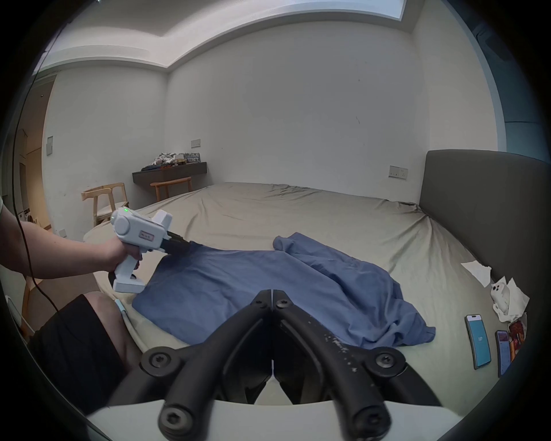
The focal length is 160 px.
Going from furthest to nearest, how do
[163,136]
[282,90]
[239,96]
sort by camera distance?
[163,136], [239,96], [282,90]

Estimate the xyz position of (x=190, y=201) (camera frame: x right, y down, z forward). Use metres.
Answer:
(-0.589, -0.134, 1.027)

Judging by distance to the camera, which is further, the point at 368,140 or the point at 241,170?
the point at 241,170

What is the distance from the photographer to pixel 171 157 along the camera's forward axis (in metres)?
1.692

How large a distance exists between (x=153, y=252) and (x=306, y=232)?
0.578 meters

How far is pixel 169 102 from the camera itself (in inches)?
65.68

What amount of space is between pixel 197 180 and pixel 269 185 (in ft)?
3.399

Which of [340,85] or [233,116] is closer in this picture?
[340,85]

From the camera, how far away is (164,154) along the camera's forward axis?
170.7 centimetres

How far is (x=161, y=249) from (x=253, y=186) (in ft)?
4.075

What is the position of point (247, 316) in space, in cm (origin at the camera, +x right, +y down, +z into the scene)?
(-1.4, 4.9, 7.4)

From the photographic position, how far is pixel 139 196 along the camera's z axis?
173.5cm

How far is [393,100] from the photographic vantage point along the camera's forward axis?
87.6cm

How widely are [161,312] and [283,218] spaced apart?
2.017 ft

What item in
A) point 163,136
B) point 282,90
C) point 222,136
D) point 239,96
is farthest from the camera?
point 163,136

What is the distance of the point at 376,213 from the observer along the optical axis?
865 mm

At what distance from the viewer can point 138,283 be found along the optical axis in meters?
0.281

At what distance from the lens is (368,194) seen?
1258mm

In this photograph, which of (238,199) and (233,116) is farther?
(233,116)

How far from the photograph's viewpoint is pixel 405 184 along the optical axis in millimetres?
1088

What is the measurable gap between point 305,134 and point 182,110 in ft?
5.696

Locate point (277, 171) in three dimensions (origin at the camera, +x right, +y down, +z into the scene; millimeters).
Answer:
(18, -467, 1503)

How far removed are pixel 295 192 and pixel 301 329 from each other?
1241mm
